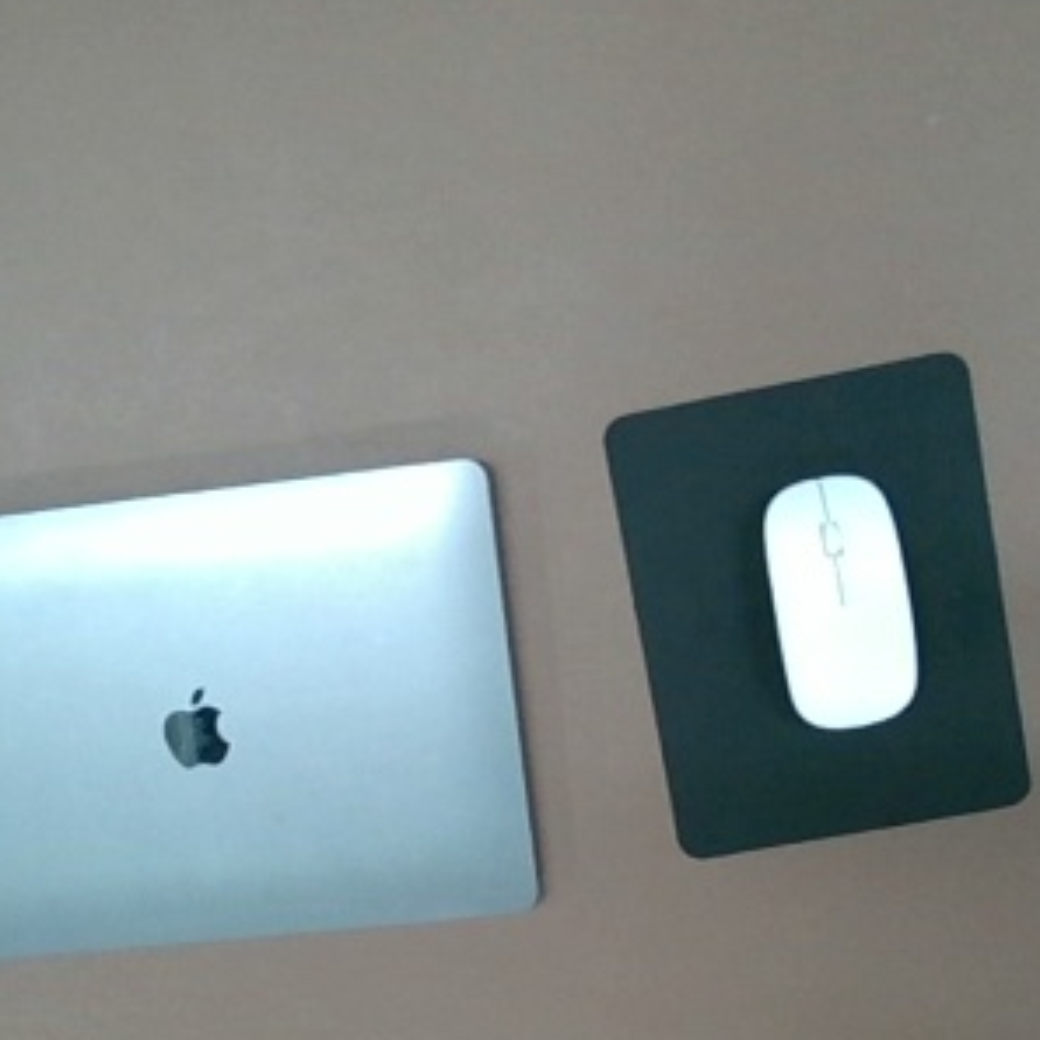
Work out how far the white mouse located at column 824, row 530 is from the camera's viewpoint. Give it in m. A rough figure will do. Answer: 0.59 meters.
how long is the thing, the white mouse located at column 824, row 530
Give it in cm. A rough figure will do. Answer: 11 centimeters.
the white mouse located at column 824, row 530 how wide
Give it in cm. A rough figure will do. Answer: 6 centimeters.
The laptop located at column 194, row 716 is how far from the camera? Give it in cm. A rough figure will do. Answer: 64 centimeters.
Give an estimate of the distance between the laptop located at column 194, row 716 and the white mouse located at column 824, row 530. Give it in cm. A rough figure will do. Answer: 30 centimeters.
